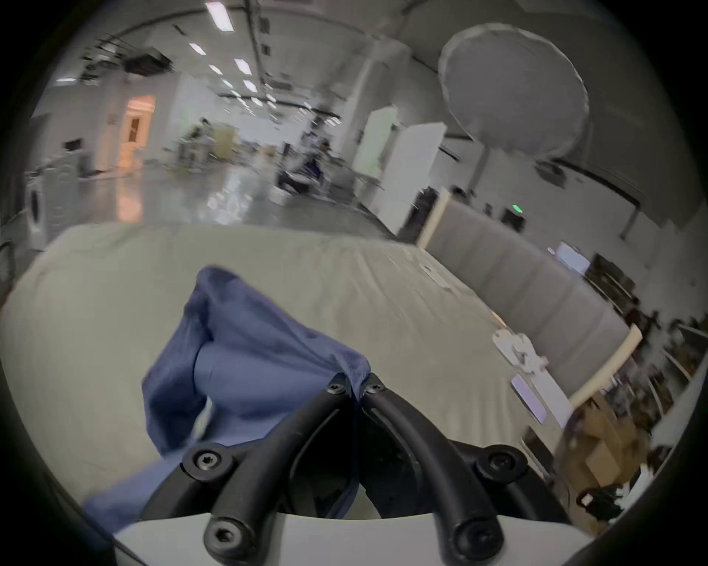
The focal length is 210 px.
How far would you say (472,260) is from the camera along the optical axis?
0.879 m

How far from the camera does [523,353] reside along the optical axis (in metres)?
0.564

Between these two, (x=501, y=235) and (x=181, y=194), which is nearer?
(x=501, y=235)

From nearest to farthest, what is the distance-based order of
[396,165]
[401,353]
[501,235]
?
[401,353]
[501,235]
[396,165]

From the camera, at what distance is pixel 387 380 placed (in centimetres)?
38.2

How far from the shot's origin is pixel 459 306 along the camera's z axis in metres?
0.742

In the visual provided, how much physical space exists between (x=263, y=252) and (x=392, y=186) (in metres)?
2.985

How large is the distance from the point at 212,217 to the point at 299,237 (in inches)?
69.23

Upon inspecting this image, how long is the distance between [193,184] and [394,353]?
168.72 inches

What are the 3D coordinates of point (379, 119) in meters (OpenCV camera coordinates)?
(0.496, -3.210, 3.269)

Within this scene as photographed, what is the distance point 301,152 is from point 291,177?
0.511 meters

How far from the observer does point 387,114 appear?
9.923 feet

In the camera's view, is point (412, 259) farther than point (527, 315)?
Yes

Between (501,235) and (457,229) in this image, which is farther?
(457,229)

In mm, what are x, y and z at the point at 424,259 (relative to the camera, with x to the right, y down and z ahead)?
(360, -123, 1038)

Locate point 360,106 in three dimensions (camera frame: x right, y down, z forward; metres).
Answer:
(0.174, -4.700, 4.242)

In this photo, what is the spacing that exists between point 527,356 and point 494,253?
454mm

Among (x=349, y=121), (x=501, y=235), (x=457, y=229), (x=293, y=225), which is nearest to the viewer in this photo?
(x=501, y=235)

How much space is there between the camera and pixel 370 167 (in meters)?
3.389

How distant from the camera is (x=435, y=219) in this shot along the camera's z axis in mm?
1088

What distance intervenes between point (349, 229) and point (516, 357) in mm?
2422

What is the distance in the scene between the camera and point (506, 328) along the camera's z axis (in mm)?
710

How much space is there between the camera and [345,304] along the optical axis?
54.9 cm
